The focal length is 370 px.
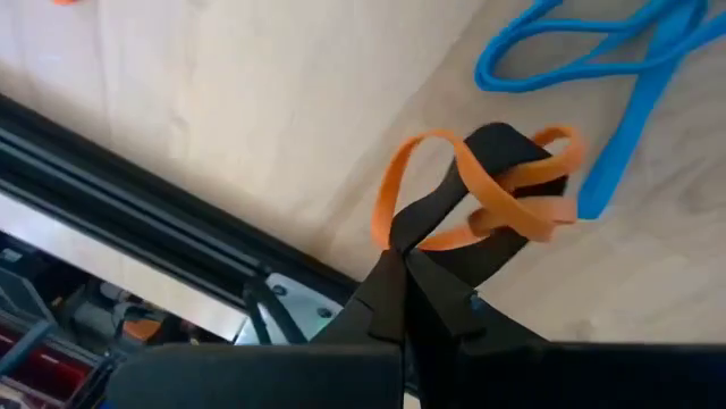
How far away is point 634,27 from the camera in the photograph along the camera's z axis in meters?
0.106

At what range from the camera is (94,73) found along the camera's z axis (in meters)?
0.177

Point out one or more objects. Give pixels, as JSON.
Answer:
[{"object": "orange rubber band", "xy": [482, 194]}, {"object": "blue band", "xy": [590, 57]}]

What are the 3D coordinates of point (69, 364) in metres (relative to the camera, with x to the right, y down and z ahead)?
(-2.085, 1.098, 2.557)

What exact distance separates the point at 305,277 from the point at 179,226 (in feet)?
0.258

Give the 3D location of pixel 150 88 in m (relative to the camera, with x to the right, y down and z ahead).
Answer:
(-0.103, -0.057, 0.175)

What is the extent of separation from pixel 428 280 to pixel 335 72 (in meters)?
0.097

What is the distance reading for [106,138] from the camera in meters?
0.207

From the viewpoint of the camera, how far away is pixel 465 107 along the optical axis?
140mm

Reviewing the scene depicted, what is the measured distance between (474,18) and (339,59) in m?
0.051

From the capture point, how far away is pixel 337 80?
0.483ft

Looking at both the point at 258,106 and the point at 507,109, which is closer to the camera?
the point at 507,109

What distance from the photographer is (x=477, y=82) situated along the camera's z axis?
0.129 metres

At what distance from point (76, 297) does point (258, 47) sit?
7.206 ft

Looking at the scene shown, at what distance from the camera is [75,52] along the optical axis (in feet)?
0.564

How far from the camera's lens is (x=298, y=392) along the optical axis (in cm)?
3.6

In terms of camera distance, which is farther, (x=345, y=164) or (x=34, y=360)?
(x=34, y=360)

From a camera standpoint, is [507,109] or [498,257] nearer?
[498,257]
